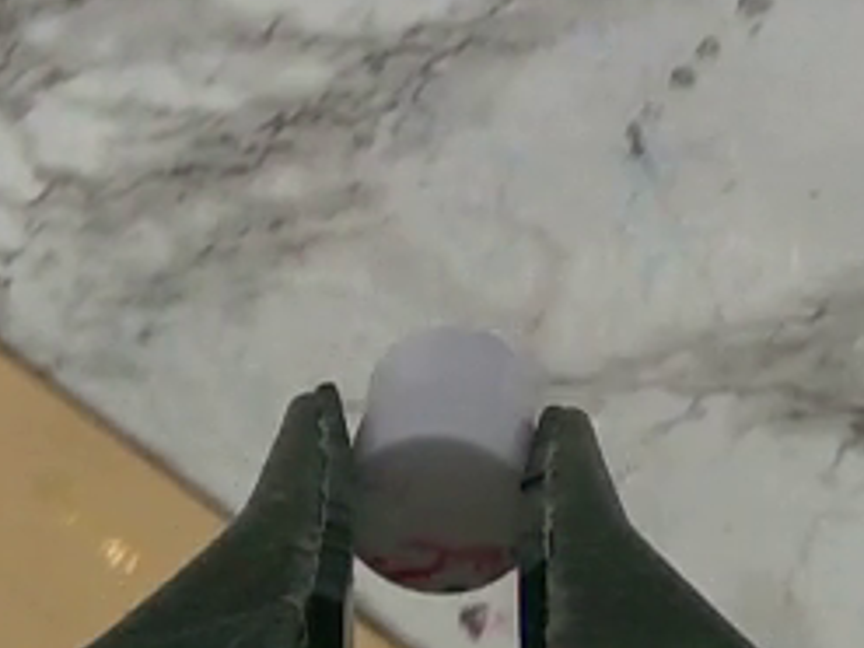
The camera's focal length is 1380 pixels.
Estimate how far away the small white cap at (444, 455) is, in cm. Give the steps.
Actual span ≈ 2.8 cm
Edges: (433, 594), (455, 328)
Span in pixels = √((455 − 433)² + (594 − 328)²) = 267 px
Distance from the camera = focal length × actual span ÷ span in pixels = 1380 × 2.8 ÷ 267 = 14.5 cm
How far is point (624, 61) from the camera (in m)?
0.267
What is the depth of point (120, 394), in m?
0.334
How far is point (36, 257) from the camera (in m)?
0.329
